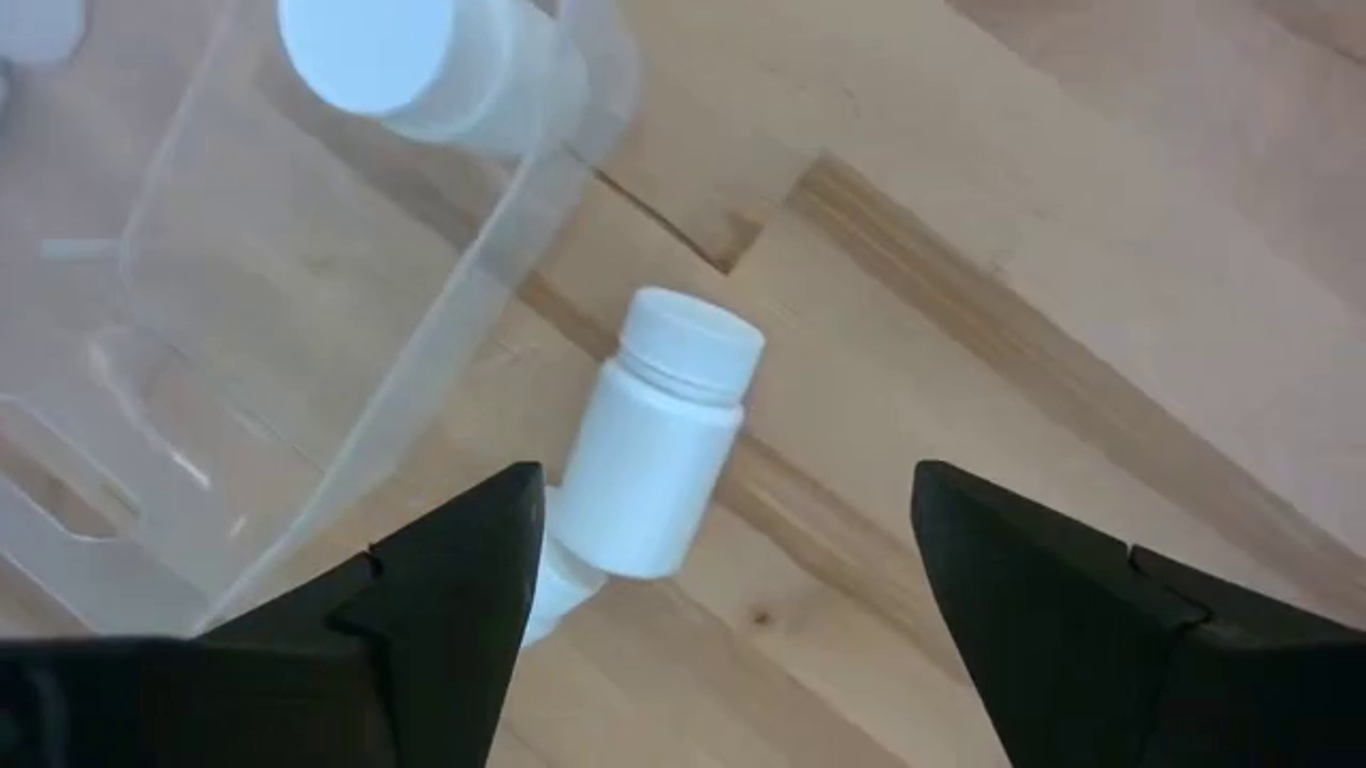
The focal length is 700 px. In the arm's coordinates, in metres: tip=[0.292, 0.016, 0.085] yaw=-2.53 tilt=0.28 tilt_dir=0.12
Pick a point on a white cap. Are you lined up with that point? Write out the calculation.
White cap: at (690, 344)
Where the gripper would land: (800, 370)
Offset right in the image: about -0.024 m
Offset up in the image: about 0.013 m
Image right, in the arm's axes = (cos(yaw), sin(yaw)) = (cos(-2.53), sin(-2.53)) = (-0.819, -0.574)
Image up, in the arm's axes = (-sin(yaw), cos(yaw)) = (0.574, -0.819)
Move = offset right * image right + offset up * image up = -0.024 * (-0.819, -0.574) + 0.013 * (0.574, -0.819) = (0.027, 0.003) m
Target = tip + move = (0.292, 0.016) + (0.027, 0.003) = (0.319, 0.019) m
Distance to move = sqrt(0.027^2 + 0.003^2) = 0.027 m
Lined up (within 0.02 m)? 0.027 >= 0.02, so no
